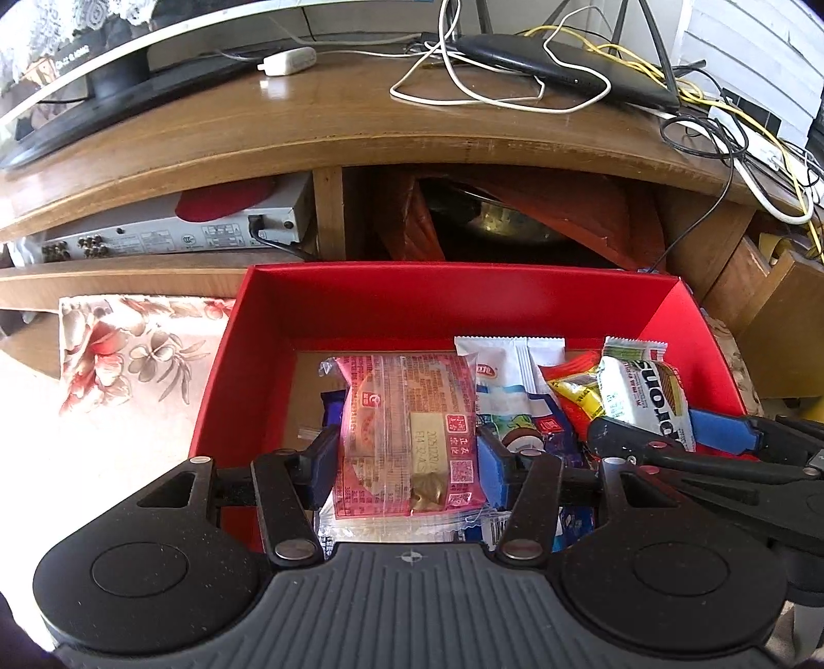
(1) With the gripper opened to 31mm, will the pink pastry packet fit between the fingers? Answer yes or no.
Solution: no
(2) What is the distance between the pink pastry packet at (x=407, y=438) and the red box at (x=453, y=304), measured point to point? Reply in plain English.
Solution: Just about 114mm.
(3) Depth comparison between the red box and the pink pastry packet: which is farther? Reply in plain English.
Solution: the red box
